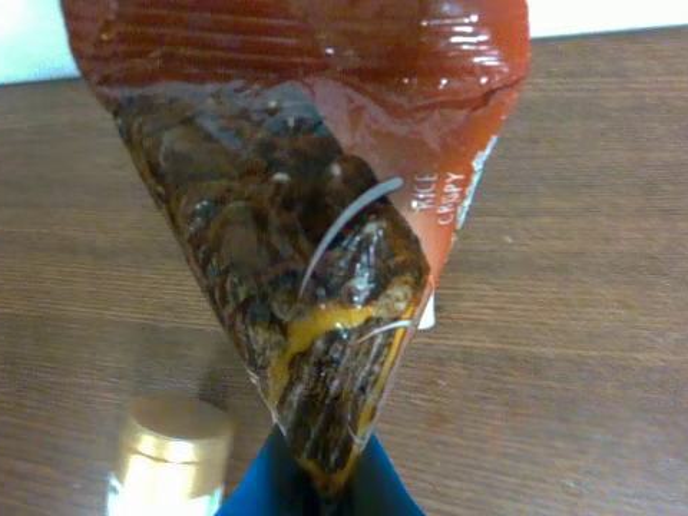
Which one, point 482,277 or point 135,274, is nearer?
point 482,277

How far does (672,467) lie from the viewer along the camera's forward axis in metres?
0.188

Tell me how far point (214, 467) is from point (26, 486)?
135mm

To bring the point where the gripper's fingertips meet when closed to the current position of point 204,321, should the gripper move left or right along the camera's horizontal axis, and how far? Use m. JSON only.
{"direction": "left", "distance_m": 0.069}

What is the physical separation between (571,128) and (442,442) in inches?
6.09

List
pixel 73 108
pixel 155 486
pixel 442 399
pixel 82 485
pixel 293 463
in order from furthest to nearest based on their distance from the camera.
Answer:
pixel 73 108
pixel 82 485
pixel 442 399
pixel 155 486
pixel 293 463

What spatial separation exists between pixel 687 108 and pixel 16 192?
36.8cm

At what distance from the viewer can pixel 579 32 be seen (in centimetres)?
22.7

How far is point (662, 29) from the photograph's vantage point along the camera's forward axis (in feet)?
0.718

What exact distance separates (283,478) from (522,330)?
169mm

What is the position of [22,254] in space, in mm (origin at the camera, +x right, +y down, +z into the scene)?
(-198, -2, 275)

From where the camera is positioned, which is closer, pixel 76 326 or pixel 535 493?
pixel 535 493

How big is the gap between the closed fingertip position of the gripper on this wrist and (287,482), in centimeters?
3.3

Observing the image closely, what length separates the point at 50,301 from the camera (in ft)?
0.866

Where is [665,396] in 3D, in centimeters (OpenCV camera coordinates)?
(13.0, 5.6, 19.3)

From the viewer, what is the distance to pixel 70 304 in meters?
0.261

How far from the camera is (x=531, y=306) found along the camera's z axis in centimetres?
20.9

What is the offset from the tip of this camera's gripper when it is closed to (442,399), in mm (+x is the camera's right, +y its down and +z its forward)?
(49, 29, 115)

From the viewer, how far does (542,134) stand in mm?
221

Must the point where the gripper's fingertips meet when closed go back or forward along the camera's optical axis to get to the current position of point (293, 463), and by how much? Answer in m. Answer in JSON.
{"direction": "back", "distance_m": 0.029}

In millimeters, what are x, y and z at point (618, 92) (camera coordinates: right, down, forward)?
(126, -76, 218)

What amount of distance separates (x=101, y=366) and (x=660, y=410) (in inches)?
10.52

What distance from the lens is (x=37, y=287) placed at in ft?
0.879

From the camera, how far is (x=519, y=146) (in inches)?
8.76

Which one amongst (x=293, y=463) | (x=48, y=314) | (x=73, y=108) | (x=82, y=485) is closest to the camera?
(x=293, y=463)

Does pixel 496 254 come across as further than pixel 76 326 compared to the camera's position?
No
